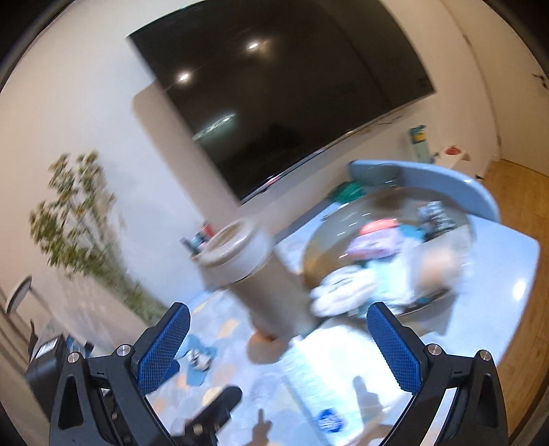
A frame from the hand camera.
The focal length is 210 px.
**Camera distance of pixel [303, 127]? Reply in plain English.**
The distance from the camera to pixel [303, 127] is 17.2 inches.

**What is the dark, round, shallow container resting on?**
It is resting on the white table.

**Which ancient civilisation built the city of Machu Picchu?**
Machu Picchu was built by the Inca.

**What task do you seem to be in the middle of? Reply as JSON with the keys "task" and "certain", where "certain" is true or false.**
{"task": "handling or sorting the mixed items on the table and in the round container", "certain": false}

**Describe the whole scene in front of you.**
You are looking at a cluttered white table with a tall pale cylinder and a dark round container full of mixed, colourful items. Behind it, a large black screen is mounted on a light wall, with a leafy plant to the left. Your two blue-tipped fingers are at the bottom of the view, and a wooden floor shows at the right.

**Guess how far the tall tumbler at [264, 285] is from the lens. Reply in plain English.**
The camera's distance to the tall tumbler at [264, 285] comes out to 7.8 inches.

